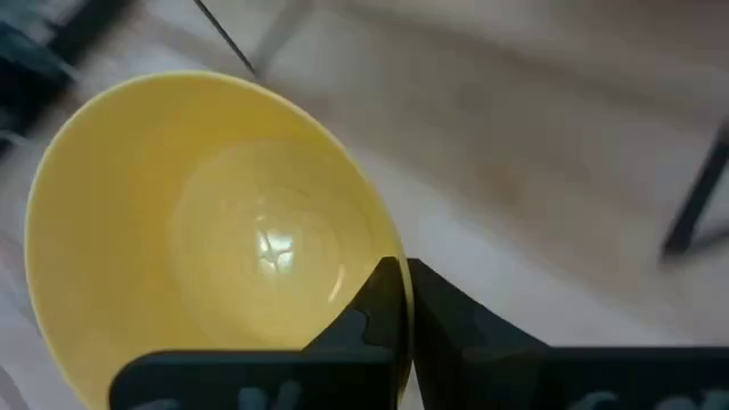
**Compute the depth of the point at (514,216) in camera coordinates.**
It's about 266 mm away.

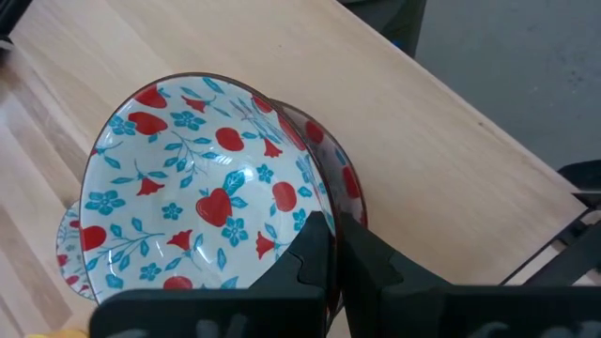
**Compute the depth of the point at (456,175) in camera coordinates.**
It's about 165 mm away.

